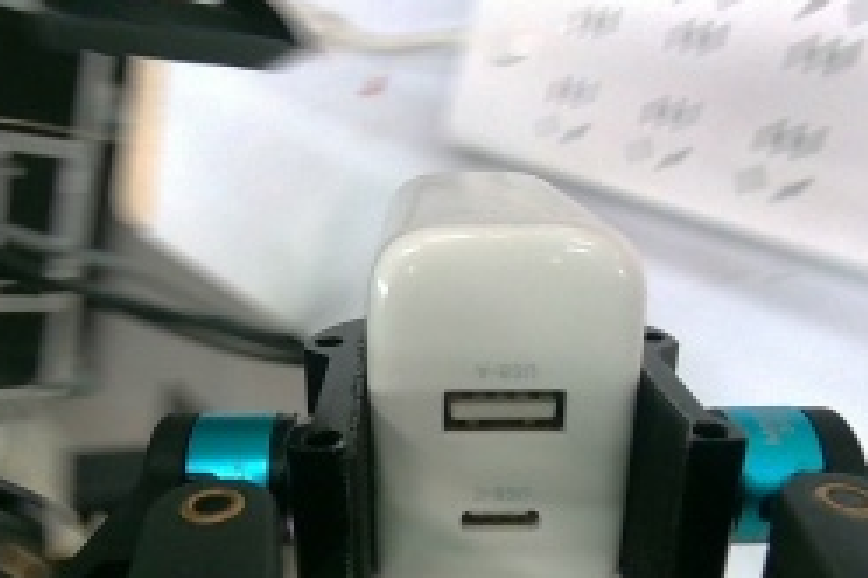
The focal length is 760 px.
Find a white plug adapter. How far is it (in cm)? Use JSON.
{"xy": [509, 285], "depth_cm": 9.0}
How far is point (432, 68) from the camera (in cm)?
34.2
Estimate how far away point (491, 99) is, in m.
0.292
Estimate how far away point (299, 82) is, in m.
0.397
